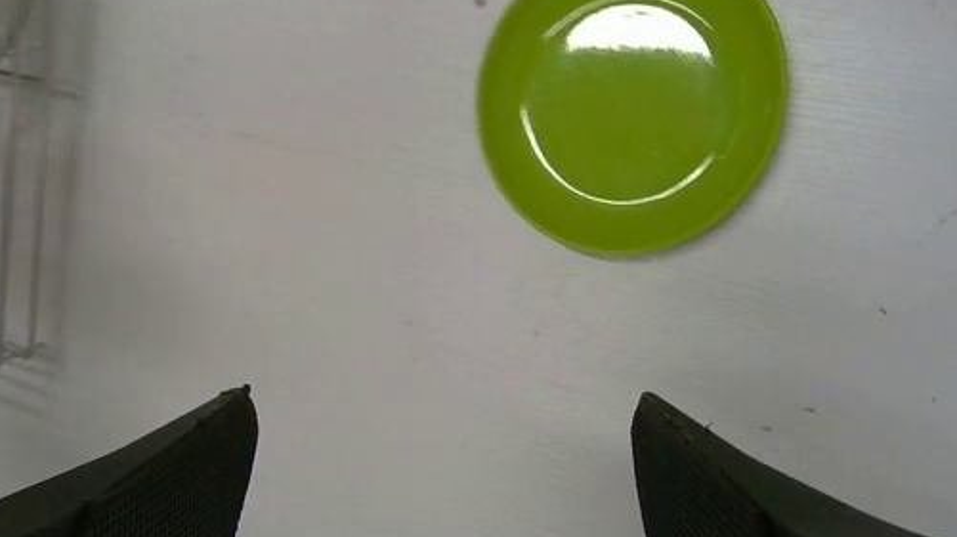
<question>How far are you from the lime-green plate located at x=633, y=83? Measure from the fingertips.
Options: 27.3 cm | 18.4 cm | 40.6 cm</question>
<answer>27.3 cm</answer>
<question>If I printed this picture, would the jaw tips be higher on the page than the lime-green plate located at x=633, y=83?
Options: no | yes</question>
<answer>no</answer>
